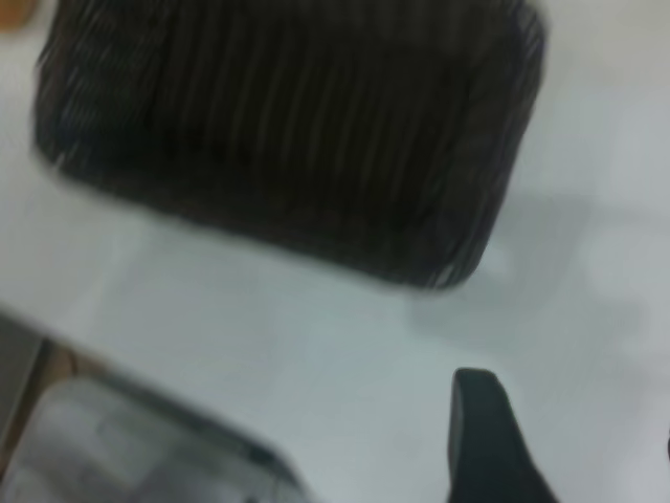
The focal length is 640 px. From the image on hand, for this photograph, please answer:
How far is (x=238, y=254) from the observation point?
50.5 cm

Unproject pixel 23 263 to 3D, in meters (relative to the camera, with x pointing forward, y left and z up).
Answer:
(0.537, 0.255, -0.006)

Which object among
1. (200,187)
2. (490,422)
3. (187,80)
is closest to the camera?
(490,422)

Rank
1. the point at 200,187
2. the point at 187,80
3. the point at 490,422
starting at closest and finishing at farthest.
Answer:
the point at 490,422, the point at 200,187, the point at 187,80

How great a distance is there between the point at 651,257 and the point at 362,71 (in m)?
0.247

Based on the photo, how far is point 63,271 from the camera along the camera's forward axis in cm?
53.1

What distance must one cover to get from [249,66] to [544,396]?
13.10 inches

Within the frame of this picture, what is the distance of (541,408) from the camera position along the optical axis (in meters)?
0.469

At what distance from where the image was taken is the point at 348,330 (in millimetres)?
492

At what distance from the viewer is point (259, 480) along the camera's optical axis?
504mm

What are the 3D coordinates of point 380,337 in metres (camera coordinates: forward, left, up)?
(0.488, -0.039, -0.062)

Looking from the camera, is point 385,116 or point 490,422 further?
point 385,116

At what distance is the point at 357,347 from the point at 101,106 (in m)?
0.257

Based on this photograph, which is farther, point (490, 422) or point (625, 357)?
point (625, 357)

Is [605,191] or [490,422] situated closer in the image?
[490,422]

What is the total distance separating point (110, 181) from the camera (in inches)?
16.41

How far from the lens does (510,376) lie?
0.472 m

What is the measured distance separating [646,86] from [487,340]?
0.211 m

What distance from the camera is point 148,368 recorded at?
0.520 meters

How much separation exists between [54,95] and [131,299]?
0.174 metres

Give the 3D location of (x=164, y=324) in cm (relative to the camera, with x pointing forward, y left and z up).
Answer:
(51.7, 13.3, -5.5)

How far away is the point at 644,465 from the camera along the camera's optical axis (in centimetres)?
45.8

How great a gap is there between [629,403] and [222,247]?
1.060 feet
